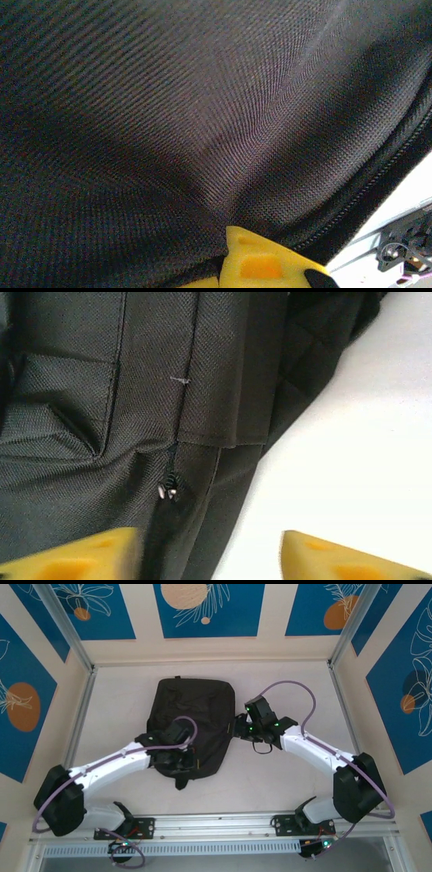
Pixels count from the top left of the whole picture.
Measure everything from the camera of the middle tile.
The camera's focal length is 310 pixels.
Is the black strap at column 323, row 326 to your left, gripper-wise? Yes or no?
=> no
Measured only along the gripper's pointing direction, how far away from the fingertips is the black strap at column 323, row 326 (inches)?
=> 4.1
